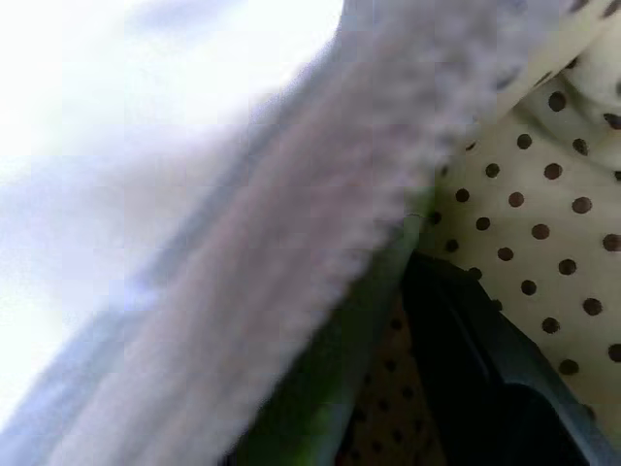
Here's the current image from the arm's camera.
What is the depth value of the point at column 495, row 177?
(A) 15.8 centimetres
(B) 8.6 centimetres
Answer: B
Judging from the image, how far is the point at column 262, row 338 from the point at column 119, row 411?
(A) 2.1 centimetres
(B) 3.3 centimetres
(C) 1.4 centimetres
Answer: B
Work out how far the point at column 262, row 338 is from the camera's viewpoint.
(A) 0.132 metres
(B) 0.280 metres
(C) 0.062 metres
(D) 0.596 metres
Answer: C
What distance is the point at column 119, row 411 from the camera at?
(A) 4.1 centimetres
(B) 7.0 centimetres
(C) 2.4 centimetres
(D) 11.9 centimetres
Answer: B
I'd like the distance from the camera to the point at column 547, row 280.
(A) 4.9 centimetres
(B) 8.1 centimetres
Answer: B
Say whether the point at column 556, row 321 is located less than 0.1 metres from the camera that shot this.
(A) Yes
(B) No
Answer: A
